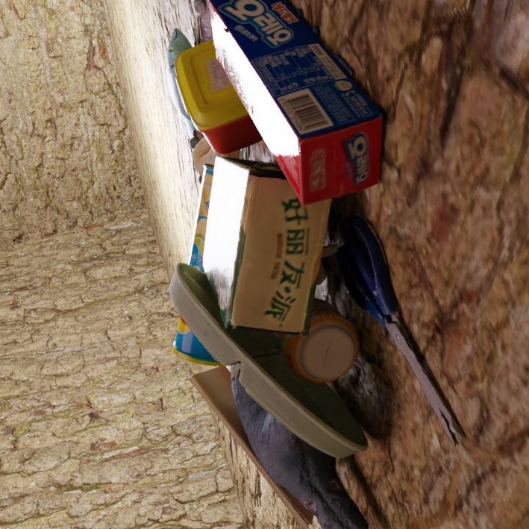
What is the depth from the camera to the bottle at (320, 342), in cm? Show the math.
Edge pixels: (345, 318), (297, 374)
Actual size parallel to the image plane ≈ 6.5 cm
Apparent size = sqrt((345 - 297)^2 + (374 - 318)^2) = 74 px
Focal length ≈ 680 px
Distance from the camera = focal length * actual size / apparent size = 680 * 6.5 / 74 = 59.7 cm
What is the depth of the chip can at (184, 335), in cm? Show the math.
Edge pixels: (205, 164), (210, 366)
Actual size parallel to the image plane ≈ 22.0 cm
Apparent size = sqrt((210 - 205)^2 + (366 - 164)^2) = 202 px
Distance from the camera = focal length * actual size / apparent size = 680 * 22.0 / 202 = 74.1 cm
